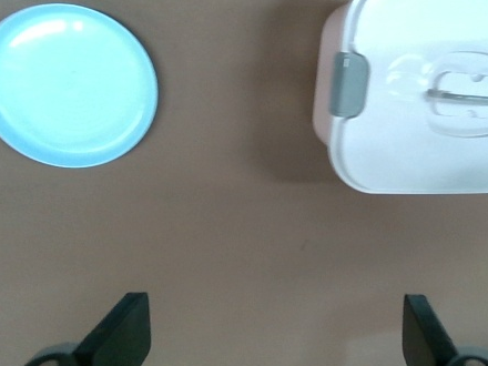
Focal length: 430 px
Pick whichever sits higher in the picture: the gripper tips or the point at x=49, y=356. The gripper tips.
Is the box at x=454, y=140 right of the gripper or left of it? Right.
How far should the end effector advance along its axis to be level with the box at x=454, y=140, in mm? Around 339 mm.
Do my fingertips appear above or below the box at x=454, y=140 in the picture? Below.
